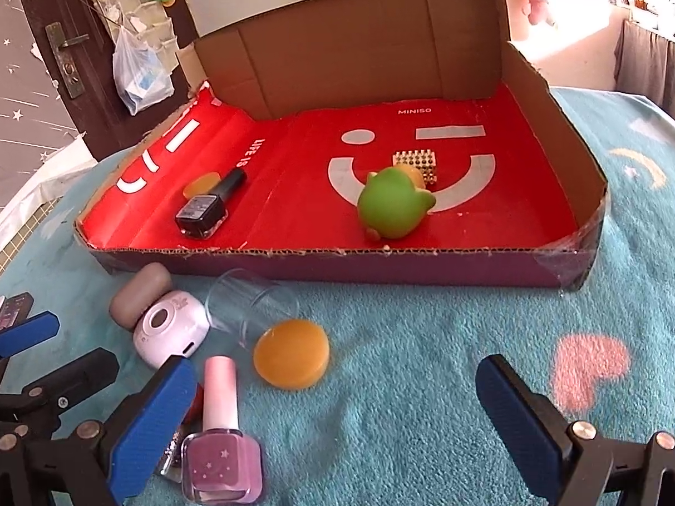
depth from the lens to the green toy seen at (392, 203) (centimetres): 19.2
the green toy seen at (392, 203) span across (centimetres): 4.7
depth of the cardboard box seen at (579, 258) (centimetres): 12.7
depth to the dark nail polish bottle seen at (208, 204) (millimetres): 255
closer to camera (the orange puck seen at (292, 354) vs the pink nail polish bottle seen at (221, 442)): pink nail polish bottle
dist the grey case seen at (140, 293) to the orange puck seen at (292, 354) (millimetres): 107
